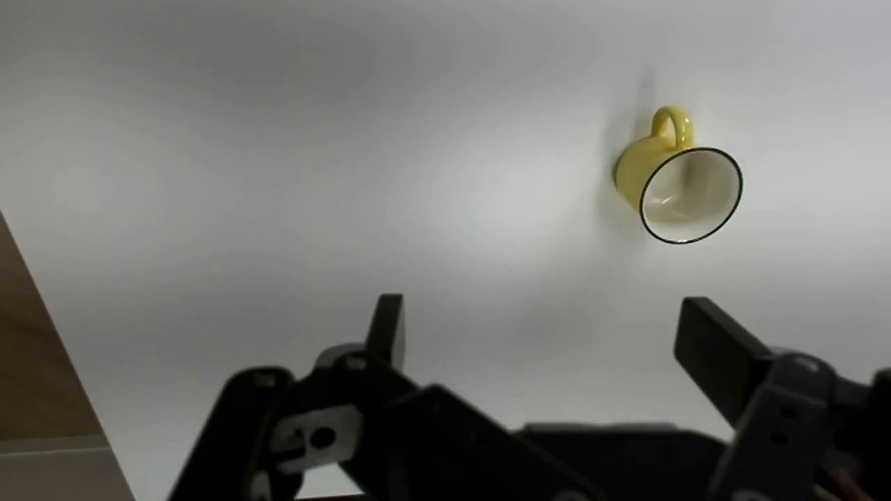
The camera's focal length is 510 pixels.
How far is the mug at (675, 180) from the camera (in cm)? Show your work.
True span ~ 11.9 cm
Endpoints: (635, 142), (722, 225)
Span in the image = sqrt((722 - 635)**2 + (225 - 142)**2) = 120 px
Depth = focal length * true span / span in the image = 510 * 11.9 / 120 = 50.6 cm
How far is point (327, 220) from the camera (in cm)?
56.0
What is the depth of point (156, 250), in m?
0.56
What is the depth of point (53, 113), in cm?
49.3
